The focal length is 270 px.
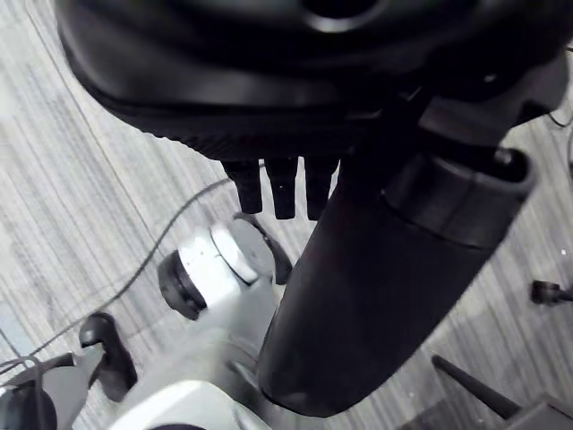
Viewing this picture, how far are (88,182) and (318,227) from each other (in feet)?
2.172

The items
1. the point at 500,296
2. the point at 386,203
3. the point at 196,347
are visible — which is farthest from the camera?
the point at 500,296

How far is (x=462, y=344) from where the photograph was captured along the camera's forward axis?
71.0 cm

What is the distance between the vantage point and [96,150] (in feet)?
1.834

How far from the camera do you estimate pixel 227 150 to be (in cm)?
7.7

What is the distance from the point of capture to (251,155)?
81mm

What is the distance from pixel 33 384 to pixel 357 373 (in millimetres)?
417

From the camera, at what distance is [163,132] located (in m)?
0.063

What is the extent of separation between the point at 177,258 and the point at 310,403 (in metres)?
0.240

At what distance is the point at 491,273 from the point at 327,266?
0.824 meters

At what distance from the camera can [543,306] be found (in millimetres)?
749

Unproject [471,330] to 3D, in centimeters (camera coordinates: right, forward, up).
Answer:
(44.8, 71.4, -27.2)

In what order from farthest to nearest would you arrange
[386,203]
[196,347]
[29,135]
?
[29,135]
[196,347]
[386,203]

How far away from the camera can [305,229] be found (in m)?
0.642

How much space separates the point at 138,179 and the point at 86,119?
156 millimetres

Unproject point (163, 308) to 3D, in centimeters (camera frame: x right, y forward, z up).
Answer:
(-30.1, 59.2, -17.9)

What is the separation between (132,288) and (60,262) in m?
0.153

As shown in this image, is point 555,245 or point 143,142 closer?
point 143,142

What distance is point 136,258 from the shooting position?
0.579 m

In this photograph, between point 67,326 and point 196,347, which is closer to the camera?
point 196,347

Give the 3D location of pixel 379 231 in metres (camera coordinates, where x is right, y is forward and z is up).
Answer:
(0.018, 0.063, -0.001)

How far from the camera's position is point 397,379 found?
683mm

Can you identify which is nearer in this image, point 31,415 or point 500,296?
point 31,415
